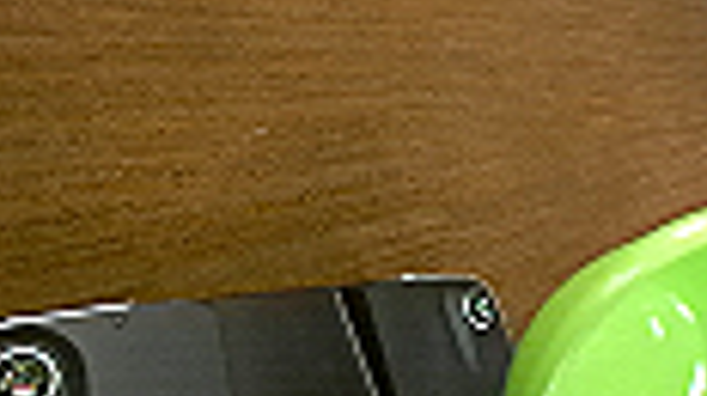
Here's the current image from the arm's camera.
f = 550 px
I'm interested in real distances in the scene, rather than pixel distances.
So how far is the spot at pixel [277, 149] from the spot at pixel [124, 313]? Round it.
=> About 42 cm apart.
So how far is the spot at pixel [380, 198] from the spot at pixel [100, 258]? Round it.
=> About 42 cm apart.
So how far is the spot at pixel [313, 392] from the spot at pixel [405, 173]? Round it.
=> About 44 cm apart.
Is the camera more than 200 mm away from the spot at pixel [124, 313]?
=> yes
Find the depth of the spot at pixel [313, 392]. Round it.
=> The depth is 64 cm.
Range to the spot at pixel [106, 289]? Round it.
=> Estimated at 64 cm.
